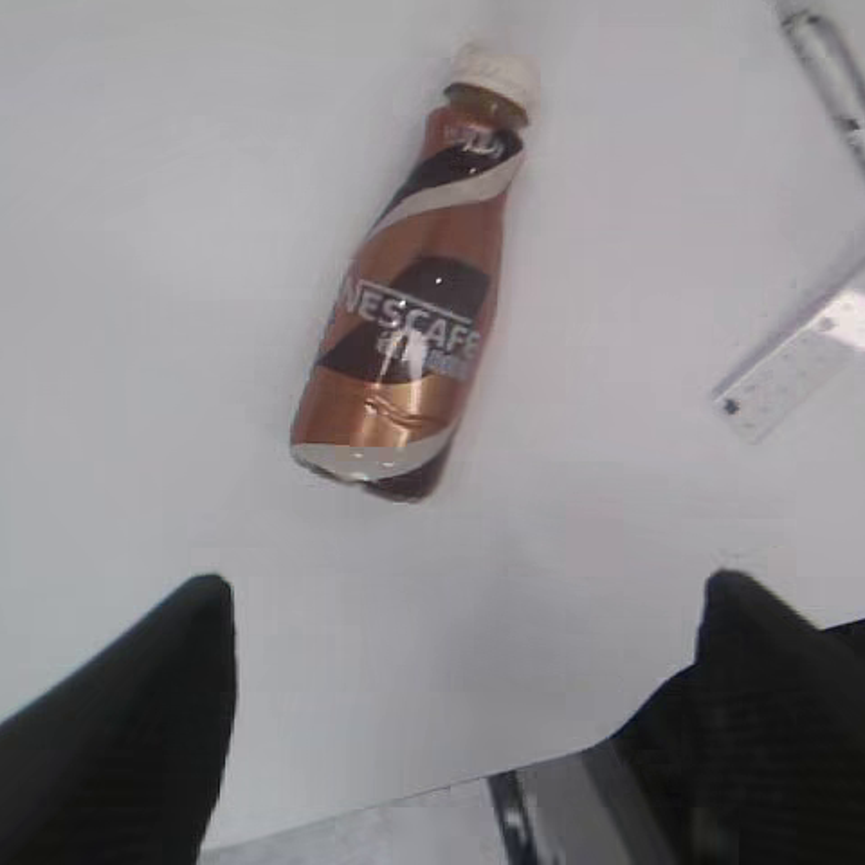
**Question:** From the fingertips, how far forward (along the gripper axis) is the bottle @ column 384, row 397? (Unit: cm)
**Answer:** 17.8 cm

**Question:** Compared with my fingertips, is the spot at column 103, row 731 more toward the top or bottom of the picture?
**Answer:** bottom

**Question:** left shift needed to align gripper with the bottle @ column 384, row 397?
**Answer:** yes

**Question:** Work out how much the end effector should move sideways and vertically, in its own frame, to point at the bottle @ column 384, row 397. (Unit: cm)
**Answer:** left by 2.6 cm, down by 3.3 cm

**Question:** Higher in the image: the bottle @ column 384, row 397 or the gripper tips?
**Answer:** the bottle @ column 384, row 397

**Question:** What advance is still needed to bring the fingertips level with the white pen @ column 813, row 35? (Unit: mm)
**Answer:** 274 mm

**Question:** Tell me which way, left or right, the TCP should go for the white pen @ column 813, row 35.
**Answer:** right

